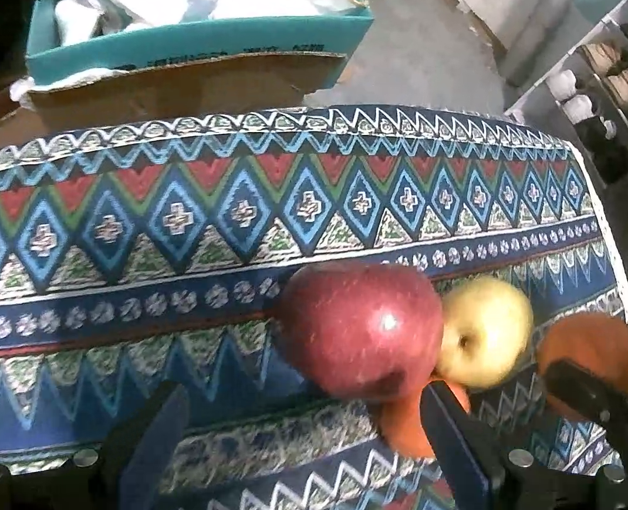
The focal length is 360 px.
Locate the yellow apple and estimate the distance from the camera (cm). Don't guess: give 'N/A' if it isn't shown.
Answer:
[487, 330], 15.3 cm
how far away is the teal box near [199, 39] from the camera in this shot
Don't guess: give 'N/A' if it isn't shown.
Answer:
From the viewpoint of this photo, the teal box near [199, 39] is 27.3 cm away.
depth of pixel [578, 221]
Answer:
The image puts pixel [578, 221] at a depth of 28.7 cm.
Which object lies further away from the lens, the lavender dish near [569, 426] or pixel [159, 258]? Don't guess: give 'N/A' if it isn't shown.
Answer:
N/A
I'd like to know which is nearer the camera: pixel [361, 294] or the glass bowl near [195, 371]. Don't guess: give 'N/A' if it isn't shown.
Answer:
N/A
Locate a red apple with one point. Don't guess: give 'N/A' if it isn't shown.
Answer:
[361, 330]
